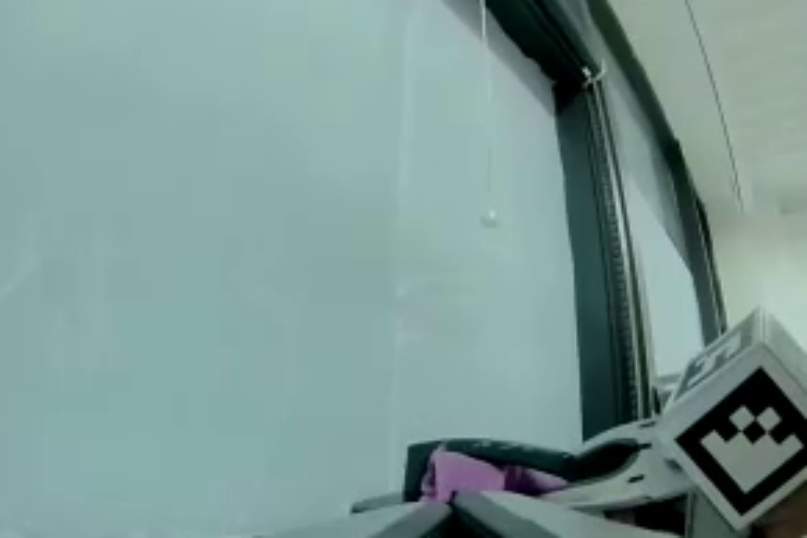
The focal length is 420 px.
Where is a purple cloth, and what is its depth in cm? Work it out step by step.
Position in the image: (450, 472)
Edge pixels: (425, 475), (553, 475)
Apparent size = 553 − 425 = 128 px
Physical size ≈ 8.3 cm
Depth = focal length × physical size / apparent size = 420 × 8.3 / 128 = 27.2 cm
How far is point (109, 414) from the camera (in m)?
0.176
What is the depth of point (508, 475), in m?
0.254
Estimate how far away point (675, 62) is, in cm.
161.5
